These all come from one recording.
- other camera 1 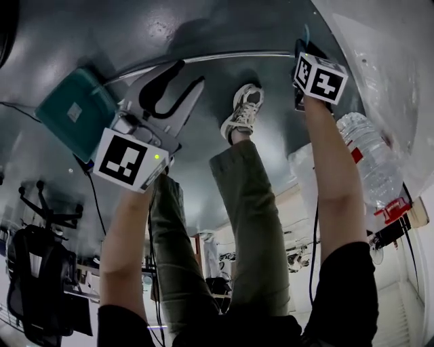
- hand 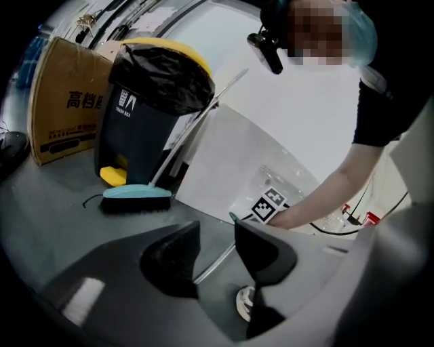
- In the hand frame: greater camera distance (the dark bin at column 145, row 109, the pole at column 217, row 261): The pole.
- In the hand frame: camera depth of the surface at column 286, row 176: 46 cm.
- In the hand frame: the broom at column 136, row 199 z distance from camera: 30 cm.
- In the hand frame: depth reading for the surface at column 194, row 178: 47 cm.
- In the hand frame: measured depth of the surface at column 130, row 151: 26 cm.
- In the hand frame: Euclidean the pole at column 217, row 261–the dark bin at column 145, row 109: 57 cm.
